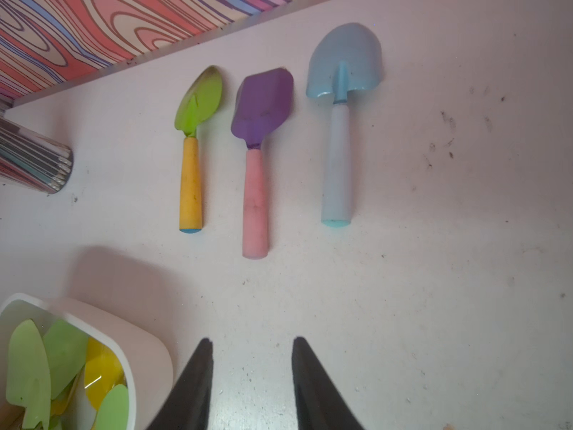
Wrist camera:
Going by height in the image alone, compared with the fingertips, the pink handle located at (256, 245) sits higher.
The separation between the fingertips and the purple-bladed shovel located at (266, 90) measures 9.7 inches.
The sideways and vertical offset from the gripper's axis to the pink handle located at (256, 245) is 0.2 inches right and 1.6 inches down.
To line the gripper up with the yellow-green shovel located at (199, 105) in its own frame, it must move 2.7 inches up.
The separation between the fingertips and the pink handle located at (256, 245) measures 5.4 inches.
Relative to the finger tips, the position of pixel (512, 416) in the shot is lower.
